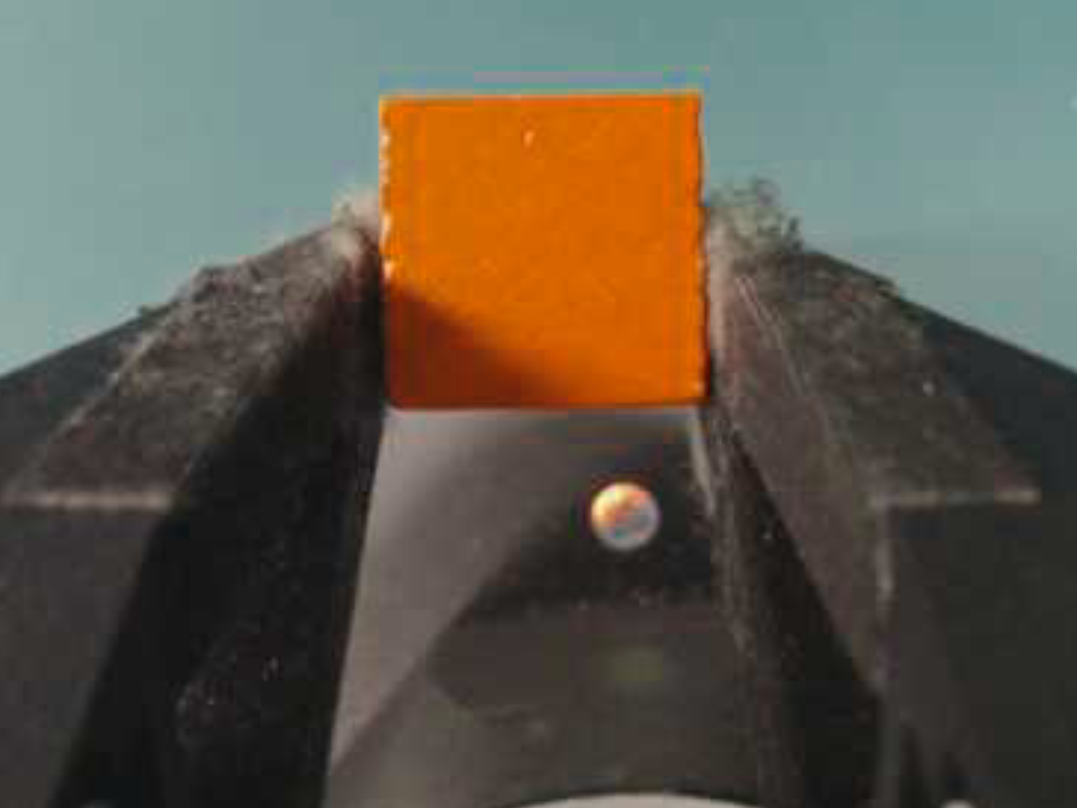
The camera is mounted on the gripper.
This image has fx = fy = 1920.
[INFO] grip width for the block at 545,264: 1.0 inches.
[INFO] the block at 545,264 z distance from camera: 6.0 inches.
